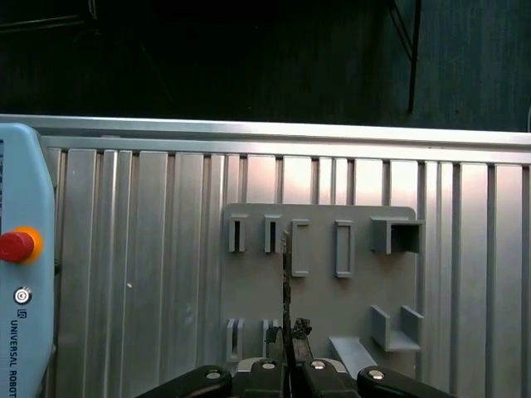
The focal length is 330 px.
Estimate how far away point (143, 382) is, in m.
0.352
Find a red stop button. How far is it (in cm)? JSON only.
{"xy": [17, 245], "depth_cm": 30.3}
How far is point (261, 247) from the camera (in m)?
0.352
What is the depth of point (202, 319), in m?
0.354
